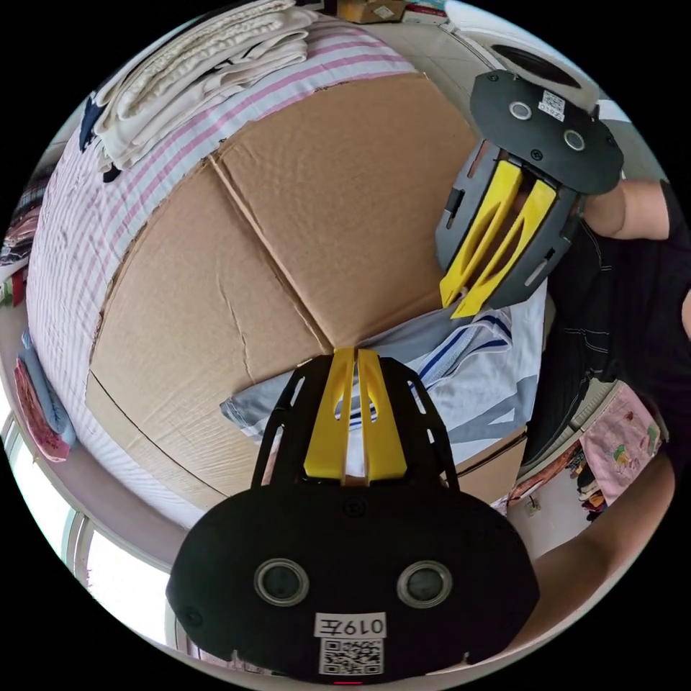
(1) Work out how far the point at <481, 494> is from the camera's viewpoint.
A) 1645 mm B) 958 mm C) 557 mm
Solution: C)
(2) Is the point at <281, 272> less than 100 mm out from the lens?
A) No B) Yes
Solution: A)
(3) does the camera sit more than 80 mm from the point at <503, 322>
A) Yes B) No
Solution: A)
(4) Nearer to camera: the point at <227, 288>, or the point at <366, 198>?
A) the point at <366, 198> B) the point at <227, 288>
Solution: A)
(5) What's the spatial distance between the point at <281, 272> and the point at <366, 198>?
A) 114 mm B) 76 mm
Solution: A)
